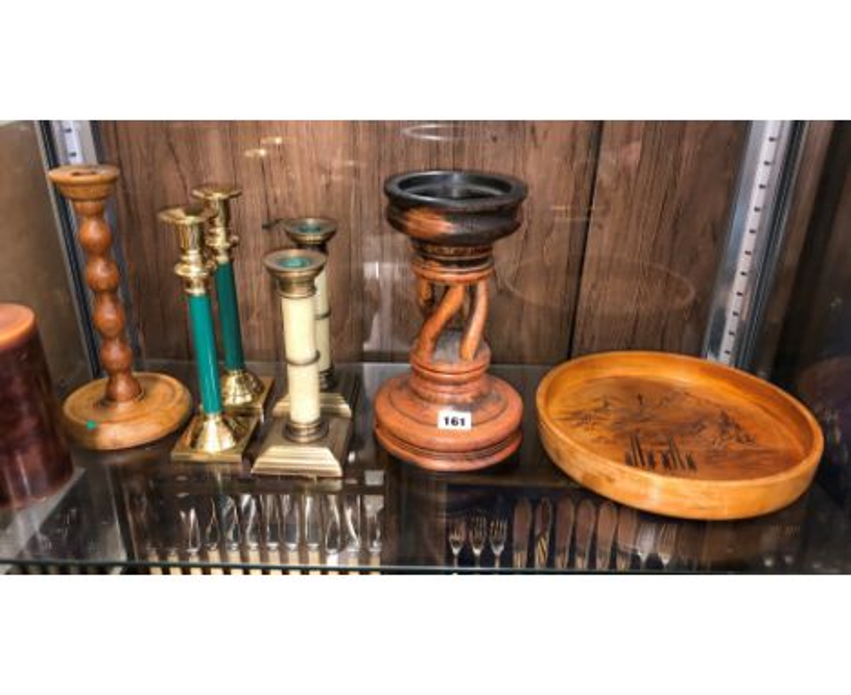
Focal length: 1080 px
**Question:** Give me the depth of the turned wood candlestick located at (451, 324).
**Answer:** 44.1 inches.

**Question:** I need the width of the white candlestick shaft located at (300, 355).
**Answer:** 1.0 inches.

**Question:** How far do you reckon the turned wood candlestick located at (451, 324) is from the green brass candlestick located at (211, 413)?
**Answer:** 10.3 inches.

**Question:** Need the bigger of the white candlestick shaft located at (300, 355) and the turned wood candlestick located at (451, 324).
**Answer:** The turned wood candlestick.

**Question:** What's the span of the green brass candlestick located at (211, 413) along its longest direction?
**Answer:** 9.9 inches.

**Question:** How long is the carved wooden bowl in actual size?
**Answer:** 11.4 inches.

